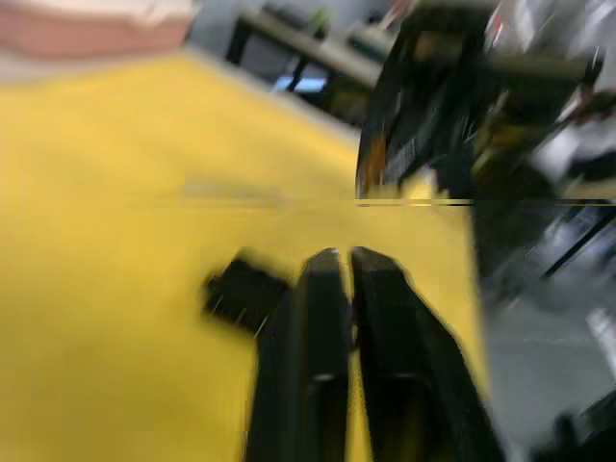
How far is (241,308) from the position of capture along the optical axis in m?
0.23

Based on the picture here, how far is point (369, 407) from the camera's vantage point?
66 mm

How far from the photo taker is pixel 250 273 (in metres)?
0.25

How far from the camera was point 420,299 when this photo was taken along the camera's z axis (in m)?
0.07

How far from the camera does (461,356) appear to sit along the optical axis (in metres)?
0.07

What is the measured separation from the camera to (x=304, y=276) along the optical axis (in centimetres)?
7.7
